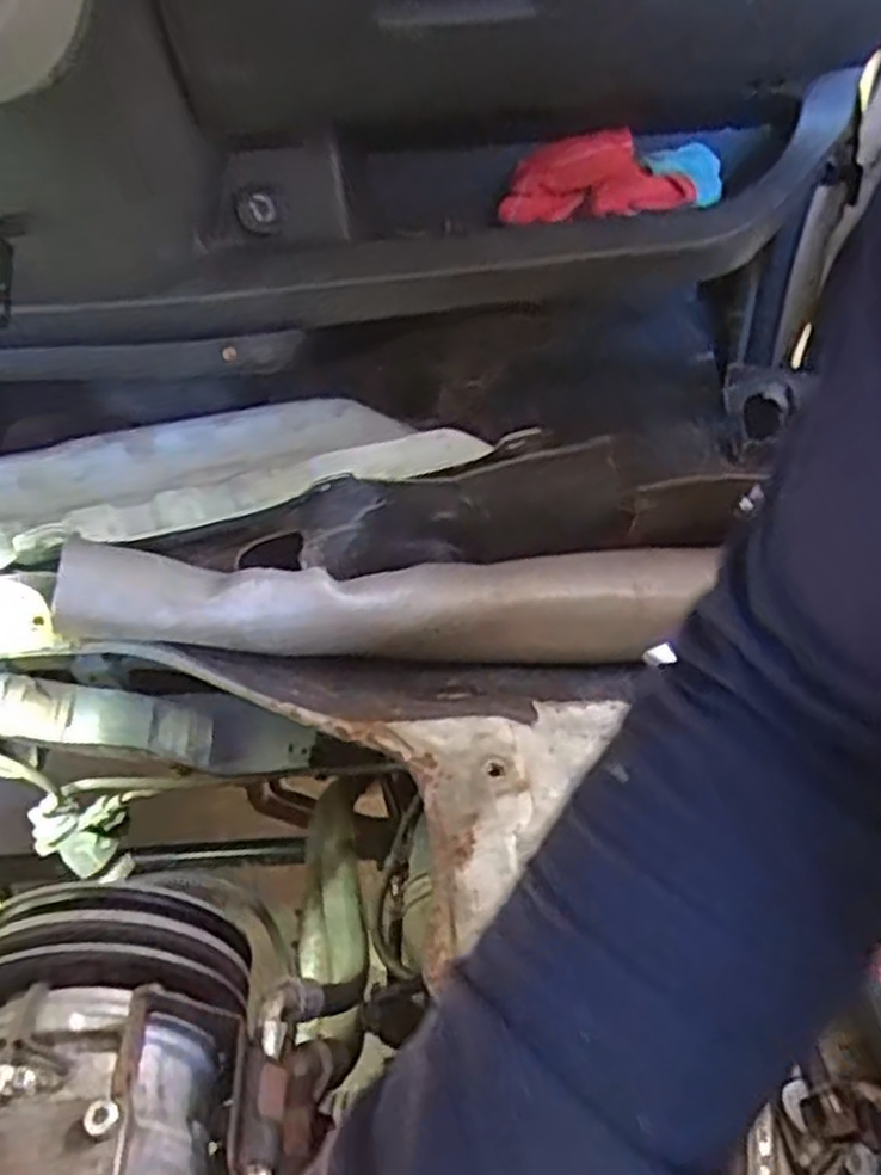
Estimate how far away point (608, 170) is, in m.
0.670
